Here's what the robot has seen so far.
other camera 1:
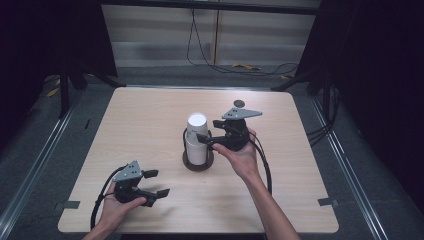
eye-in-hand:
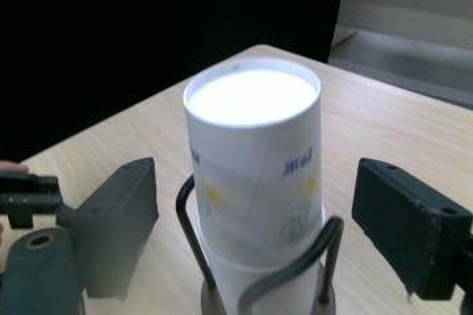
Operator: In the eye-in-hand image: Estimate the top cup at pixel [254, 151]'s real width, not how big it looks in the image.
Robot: About 5.4 cm
